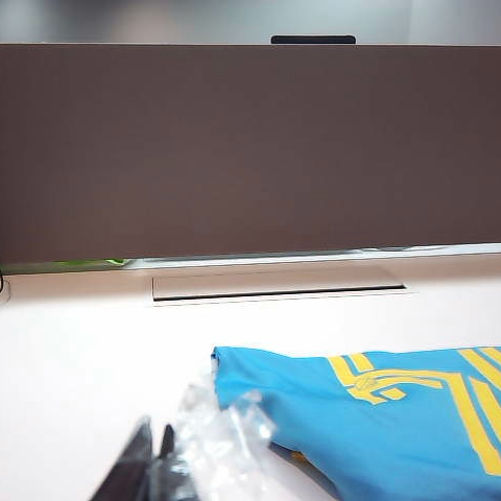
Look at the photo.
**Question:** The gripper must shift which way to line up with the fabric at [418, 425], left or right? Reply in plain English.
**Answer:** The fabric at [418, 425] lies to the gripper's right.

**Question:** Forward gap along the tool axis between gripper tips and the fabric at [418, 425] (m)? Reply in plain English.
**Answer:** The gripper's remaining advance to be level with the fabric at [418, 425] is 0.198 metres.

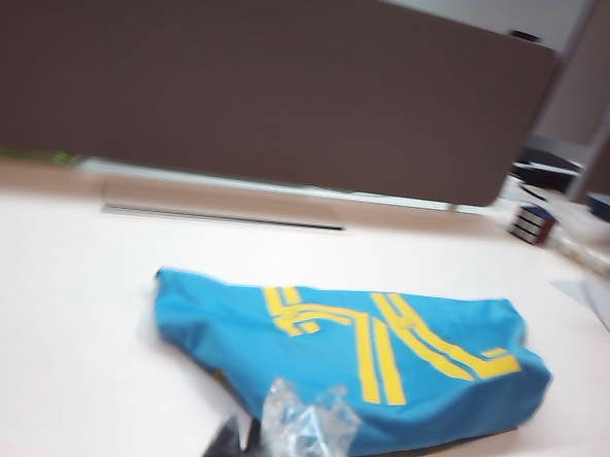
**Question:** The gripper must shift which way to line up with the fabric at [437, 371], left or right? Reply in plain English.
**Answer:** The fabric at [437, 371] lies to the gripper's right.

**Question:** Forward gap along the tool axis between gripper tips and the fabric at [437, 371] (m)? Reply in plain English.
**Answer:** The gripper's remaining advance to be level with the fabric at [437, 371] is 0.263 metres.

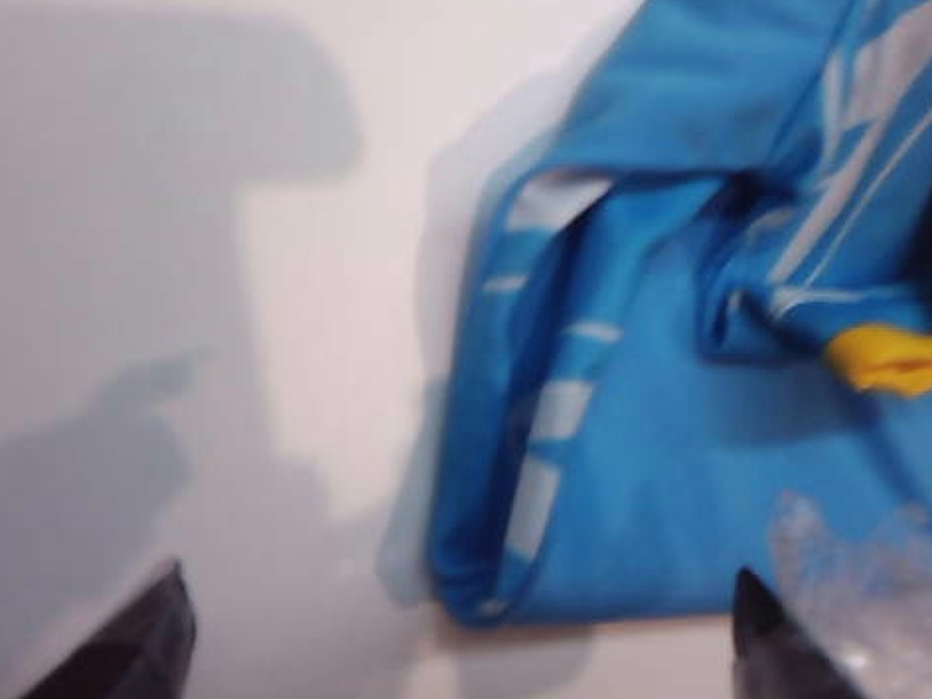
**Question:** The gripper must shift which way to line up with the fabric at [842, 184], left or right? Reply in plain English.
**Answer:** The fabric at [842, 184] lies to the gripper's right.

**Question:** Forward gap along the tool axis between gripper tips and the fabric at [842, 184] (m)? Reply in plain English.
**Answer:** The gripper's remaining advance to be level with the fabric at [842, 184] is 0.120 metres.

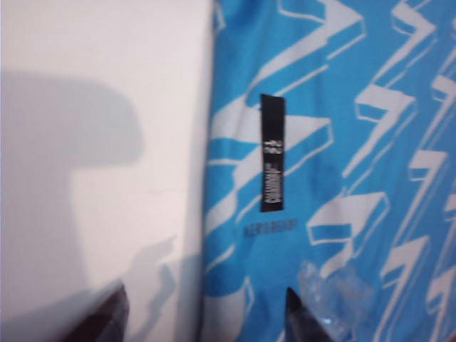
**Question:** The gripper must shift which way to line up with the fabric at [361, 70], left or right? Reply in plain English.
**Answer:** The fabric at [361, 70] lies to the gripper's right.

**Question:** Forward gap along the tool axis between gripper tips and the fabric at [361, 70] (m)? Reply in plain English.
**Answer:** The gripper's remaining advance to be level with the fabric at [361, 70] is 0.143 metres.

